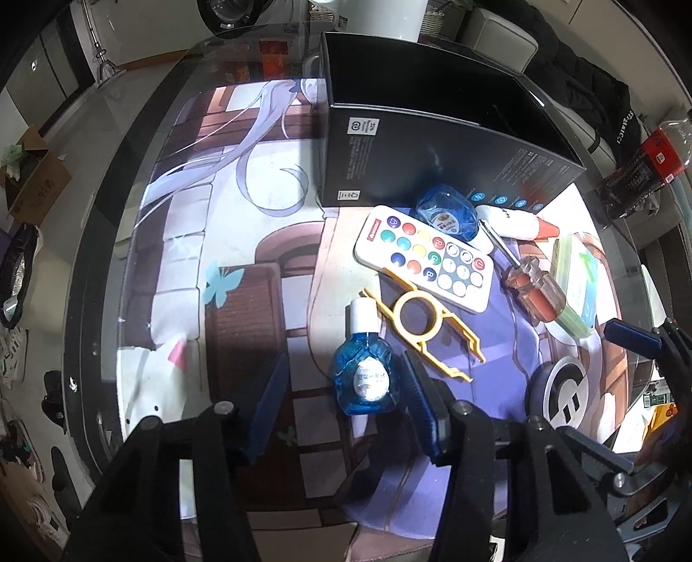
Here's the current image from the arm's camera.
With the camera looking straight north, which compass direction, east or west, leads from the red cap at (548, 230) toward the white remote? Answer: West.
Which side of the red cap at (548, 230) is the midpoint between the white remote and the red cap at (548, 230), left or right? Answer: Left.
